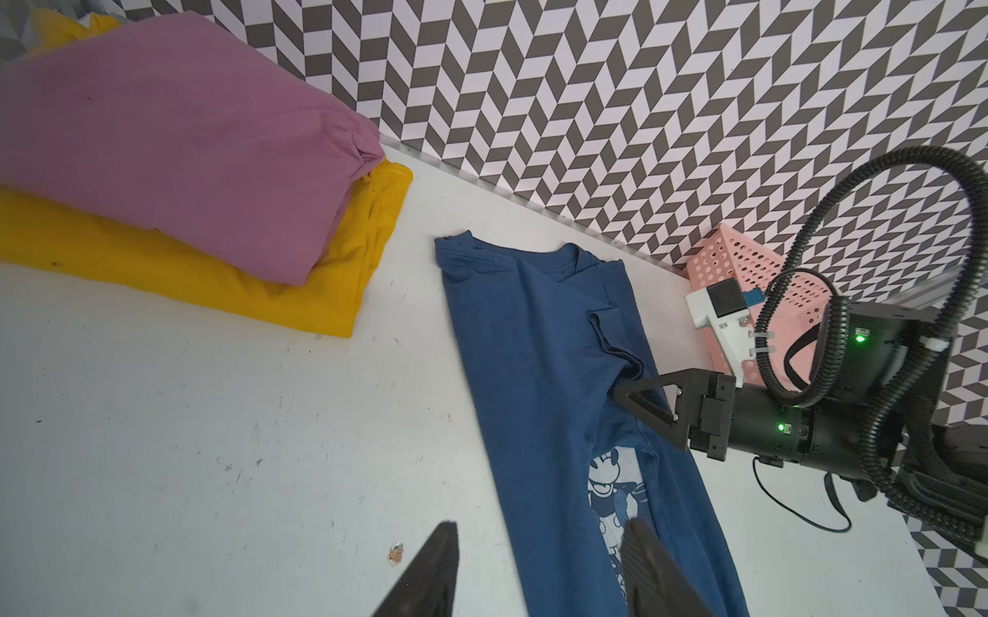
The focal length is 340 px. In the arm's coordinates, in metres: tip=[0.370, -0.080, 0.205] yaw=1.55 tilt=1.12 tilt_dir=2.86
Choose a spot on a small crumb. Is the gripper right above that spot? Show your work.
Small crumb: pixel (395, 553)
Spot straight below the gripper: (388, 550)
Error right in the picture ≈ 0.005 m
Error up in the picture ≈ -0.002 m
Picture right, in the arm's axes = (cos(yaw), sin(yaw)) = (cos(1.55), sin(1.55)) = (0.021, 1.000)
Picture up, in the arm's axes = (-sin(yaw), cos(yaw)) = (-1.000, 0.021)
Move = error right * picture right + error up * picture up = 0.005 * (0.021, 1.000) + (-0.002) * (-1.000, 0.021) = (0.002, 0.005) m
New position = tip + move = (0.370, -0.080) + (0.002, 0.005) = (0.372, -0.075) m
Length of the move = sqrt(0.002^2 + 0.005^2) = 0.005 m
Lined up (within 0.02 m)? 0.005 < 0.02, so yes
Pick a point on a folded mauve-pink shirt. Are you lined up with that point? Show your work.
Folded mauve-pink shirt: pixel (176, 139)
Spot straight below the gripper: (388, 550)
Error right in the picture ≈ -0.189 m
Error up in the picture ≈ 0.214 m
Picture right, in the arm's axes = (cos(yaw), sin(yaw)) = (cos(1.55), sin(1.55)) = (0.021, 1.000)
Picture up, in the arm's axes = (-sin(yaw), cos(yaw)) = (-1.000, 0.021)
Move = error right * picture right + error up * picture up = -0.189 * (0.021, 1.000) + 0.214 * (-1.000, 0.021) = (-0.218, -0.185) m
New position = tip + move = (0.370, -0.080) + (-0.218, -0.185) = (0.152, -0.265) m
Length of the move = sqrt((-0.218)^2 + (-0.185)^2) = 0.286 m
Lined up (within 0.02 m)? 0.286 >= 0.02, so no
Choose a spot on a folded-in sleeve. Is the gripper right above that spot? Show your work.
Folded-in sleeve: pixel (615, 342)
Spot straight below the gripper: (388, 550)
Error right in the picture ≈ 0.227 m
Error up in the picture ≈ 0.205 m
Picture right, in the arm's axes = (cos(yaw), sin(yaw)) = (cos(1.55), sin(1.55)) = (0.021, 1.000)
Picture up, in the arm's axes = (-sin(yaw), cos(yaw)) = (-1.000, 0.021)
Move = error right * picture right + error up * picture up = 0.227 * (0.021, 1.000) + 0.205 * (-1.000, 0.021) = (-0.200, 0.231) m
New position = tip + move = (0.370, -0.080) + (-0.200, 0.231) = (0.170, 0.151) m
Length of the move = sqrt((-0.200)^2 + 0.231^2) = 0.306 m
Lined up (within 0.02 m)? 0.306 >= 0.02, so no
